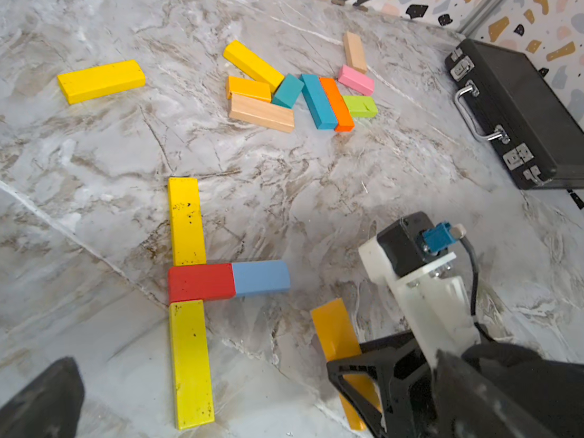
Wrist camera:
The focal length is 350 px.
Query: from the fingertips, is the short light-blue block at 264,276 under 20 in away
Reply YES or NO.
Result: YES
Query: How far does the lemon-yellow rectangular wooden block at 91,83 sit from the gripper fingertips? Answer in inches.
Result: 14.9
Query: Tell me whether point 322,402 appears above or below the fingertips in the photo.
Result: below
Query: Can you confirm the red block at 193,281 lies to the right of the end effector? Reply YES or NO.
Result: NO
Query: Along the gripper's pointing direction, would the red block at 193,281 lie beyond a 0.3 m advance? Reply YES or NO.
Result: NO
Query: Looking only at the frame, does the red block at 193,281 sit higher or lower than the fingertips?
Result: higher
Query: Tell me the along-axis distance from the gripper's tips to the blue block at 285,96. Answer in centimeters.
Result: 42.5
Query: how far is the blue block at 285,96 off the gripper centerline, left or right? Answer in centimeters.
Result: right: 4.1
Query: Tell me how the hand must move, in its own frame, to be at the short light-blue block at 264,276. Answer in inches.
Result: right: 0.3, then down: 6.2, then forward: 8.2
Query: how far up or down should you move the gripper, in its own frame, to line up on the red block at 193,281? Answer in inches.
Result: down: 5.6
